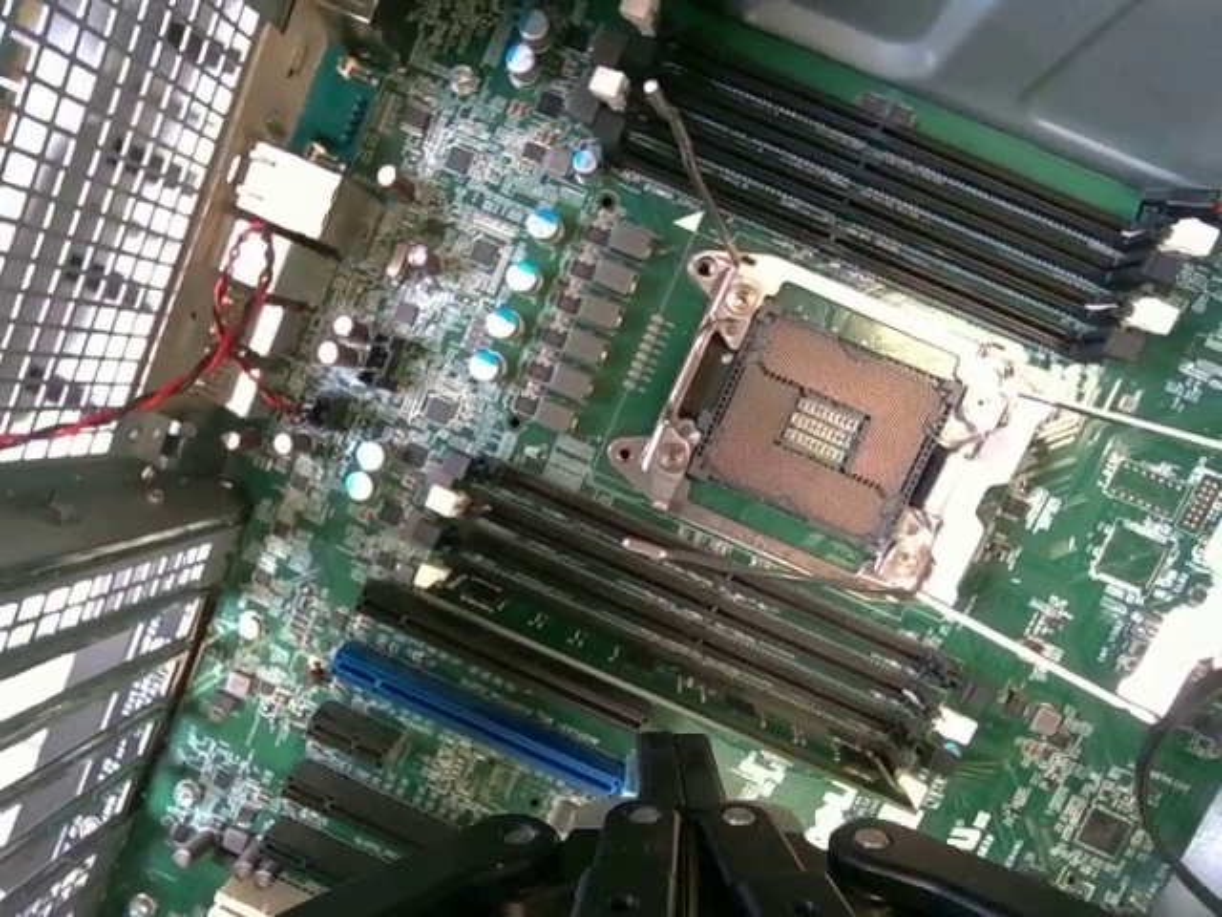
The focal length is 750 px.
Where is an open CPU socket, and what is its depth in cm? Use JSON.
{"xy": [812, 430], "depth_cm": 21.0}
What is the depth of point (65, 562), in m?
0.158
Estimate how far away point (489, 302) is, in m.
0.214
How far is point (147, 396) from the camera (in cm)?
18.9
